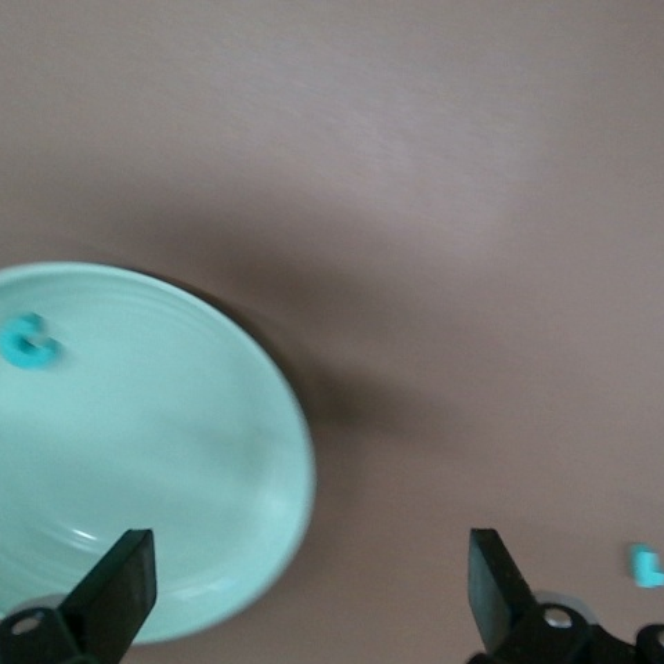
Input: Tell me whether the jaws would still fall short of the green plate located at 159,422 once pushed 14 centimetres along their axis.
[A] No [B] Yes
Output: [A]
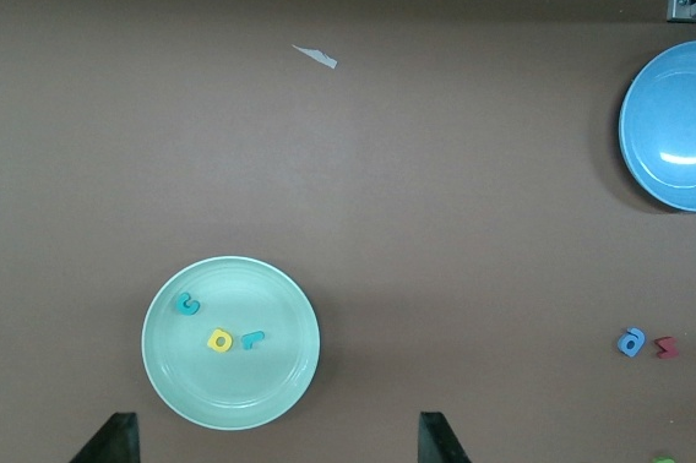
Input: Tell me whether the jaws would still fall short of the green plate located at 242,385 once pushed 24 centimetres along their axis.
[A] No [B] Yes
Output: [B]
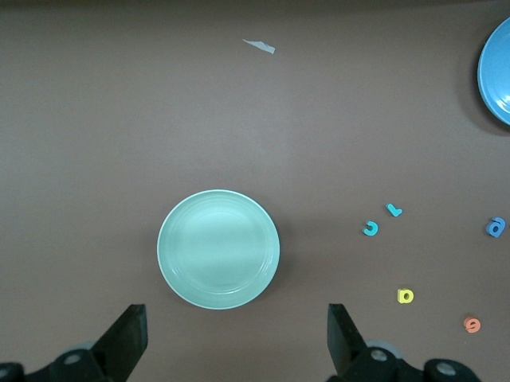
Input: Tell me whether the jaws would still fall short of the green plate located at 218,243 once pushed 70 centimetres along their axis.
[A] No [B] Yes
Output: [A]
